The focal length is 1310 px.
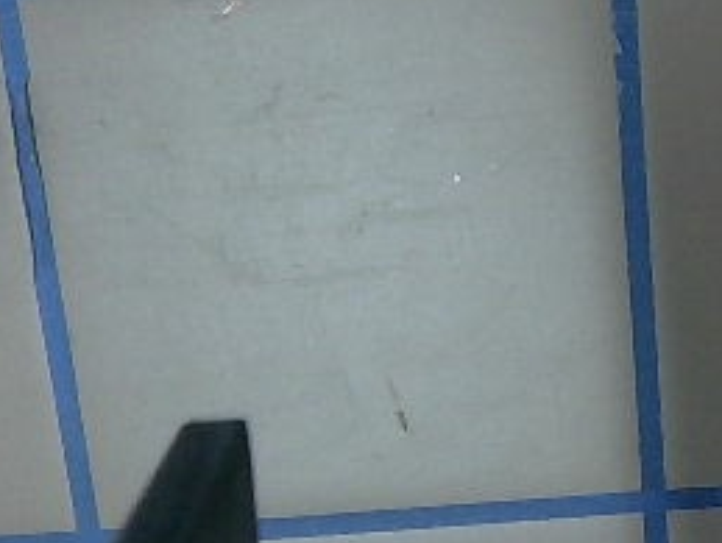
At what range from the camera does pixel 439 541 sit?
57.2 centimetres

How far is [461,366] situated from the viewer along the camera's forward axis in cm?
54.4

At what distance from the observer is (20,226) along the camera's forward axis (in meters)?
0.550

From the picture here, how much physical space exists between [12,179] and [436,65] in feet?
0.576

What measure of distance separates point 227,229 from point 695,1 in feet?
0.680

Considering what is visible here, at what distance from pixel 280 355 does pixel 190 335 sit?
0.122 feet

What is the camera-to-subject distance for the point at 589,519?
0.559m

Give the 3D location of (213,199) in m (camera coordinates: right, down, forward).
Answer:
(-0.058, -0.029, 0.535)

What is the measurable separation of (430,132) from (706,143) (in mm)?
109

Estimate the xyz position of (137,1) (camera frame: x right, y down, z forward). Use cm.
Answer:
(-8.6, -10.5, 51.3)

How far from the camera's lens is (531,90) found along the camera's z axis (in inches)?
19.78

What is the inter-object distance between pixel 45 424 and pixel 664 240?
26.8cm

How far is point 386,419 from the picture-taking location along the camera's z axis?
55.6cm

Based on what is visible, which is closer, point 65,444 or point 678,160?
point 678,160

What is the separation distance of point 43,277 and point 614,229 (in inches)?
9.13

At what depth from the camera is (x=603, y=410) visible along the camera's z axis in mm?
542

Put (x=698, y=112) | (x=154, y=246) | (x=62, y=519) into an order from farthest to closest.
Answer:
1. (x=62, y=519)
2. (x=154, y=246)
3. (x=698, y=112)

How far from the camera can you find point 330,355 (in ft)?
1.805

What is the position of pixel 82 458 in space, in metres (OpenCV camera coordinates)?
(-0.114, 0.077, 0.580)

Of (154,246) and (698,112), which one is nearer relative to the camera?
(698,112)

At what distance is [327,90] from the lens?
0.514m

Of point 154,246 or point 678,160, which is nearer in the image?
point 678,160

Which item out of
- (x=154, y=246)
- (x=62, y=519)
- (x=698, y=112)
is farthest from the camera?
(x=62, y=519)
